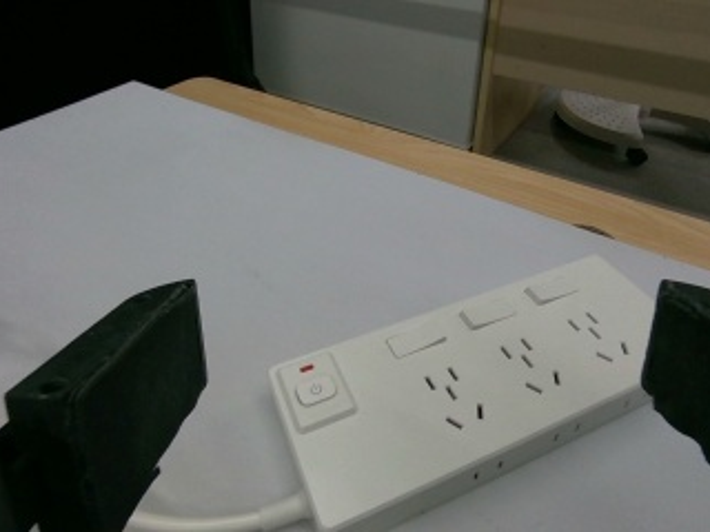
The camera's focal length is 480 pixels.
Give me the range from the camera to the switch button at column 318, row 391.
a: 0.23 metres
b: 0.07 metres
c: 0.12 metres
a
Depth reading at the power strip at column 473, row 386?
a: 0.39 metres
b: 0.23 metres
b
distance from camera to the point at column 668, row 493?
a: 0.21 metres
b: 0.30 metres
a
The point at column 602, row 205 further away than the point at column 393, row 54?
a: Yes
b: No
b
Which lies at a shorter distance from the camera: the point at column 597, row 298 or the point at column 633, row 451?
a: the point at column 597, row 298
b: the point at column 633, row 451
b
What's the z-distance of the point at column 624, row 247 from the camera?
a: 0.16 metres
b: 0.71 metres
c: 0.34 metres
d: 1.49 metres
c
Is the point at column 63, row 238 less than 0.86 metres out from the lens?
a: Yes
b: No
a
